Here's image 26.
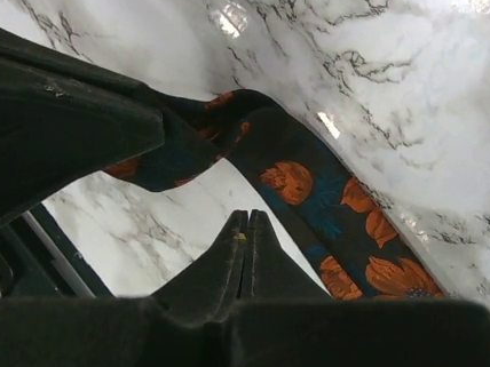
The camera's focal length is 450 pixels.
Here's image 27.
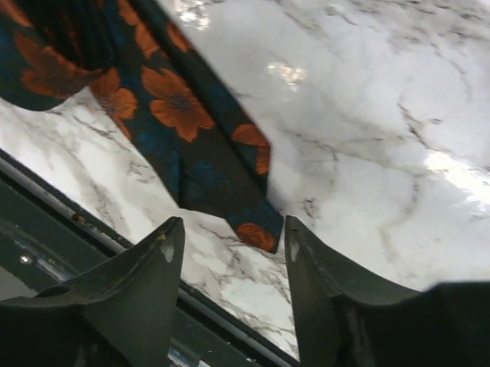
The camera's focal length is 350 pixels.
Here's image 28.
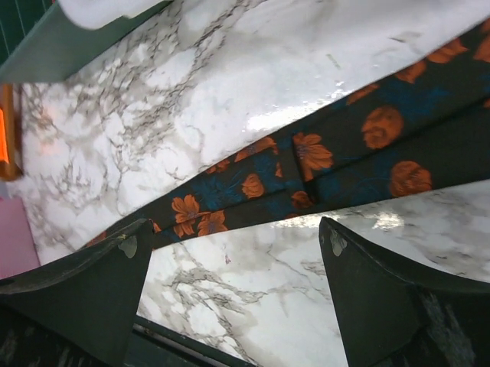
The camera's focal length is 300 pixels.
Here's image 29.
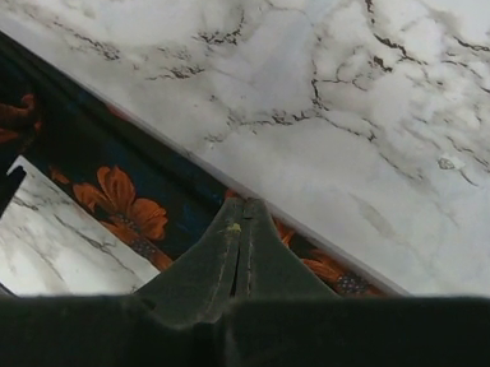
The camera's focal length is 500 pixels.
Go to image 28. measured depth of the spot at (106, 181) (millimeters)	398
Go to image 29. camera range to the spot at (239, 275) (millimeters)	92
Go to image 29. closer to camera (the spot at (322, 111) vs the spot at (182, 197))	spot at (322, 111)
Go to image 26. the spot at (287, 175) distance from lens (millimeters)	199
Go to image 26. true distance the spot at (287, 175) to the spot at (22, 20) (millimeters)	180
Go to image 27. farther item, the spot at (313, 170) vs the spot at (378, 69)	spot at (313, 170)
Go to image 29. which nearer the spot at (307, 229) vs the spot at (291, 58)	spot at (291, 58)
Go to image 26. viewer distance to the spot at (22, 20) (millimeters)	255
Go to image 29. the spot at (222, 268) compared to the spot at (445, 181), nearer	spot at (222, 268)
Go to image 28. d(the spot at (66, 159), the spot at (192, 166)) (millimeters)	287
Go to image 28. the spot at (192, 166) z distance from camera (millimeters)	288
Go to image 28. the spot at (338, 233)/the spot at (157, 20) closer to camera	spot at (338, 233)
